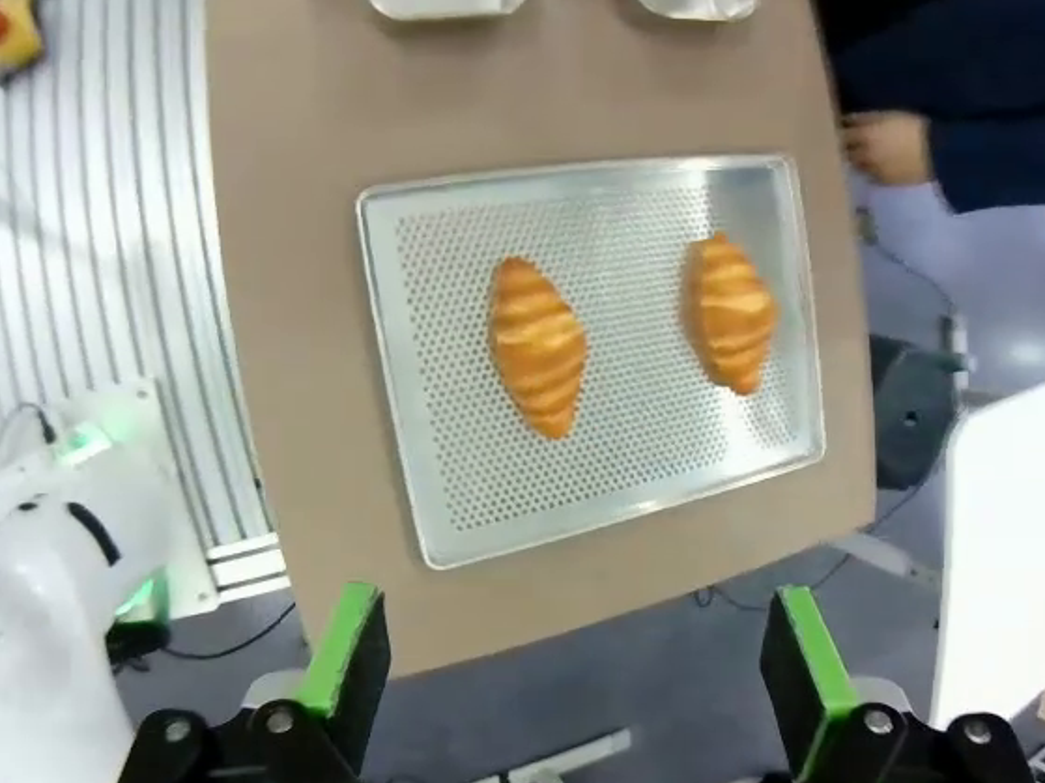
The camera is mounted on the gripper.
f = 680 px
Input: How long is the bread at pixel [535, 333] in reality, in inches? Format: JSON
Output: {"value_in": 5.0}
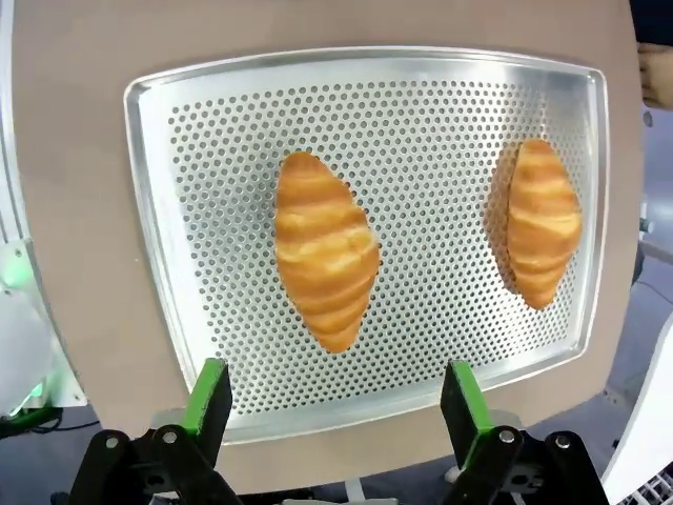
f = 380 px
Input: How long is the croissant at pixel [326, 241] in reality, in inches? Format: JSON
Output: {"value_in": 5.3}
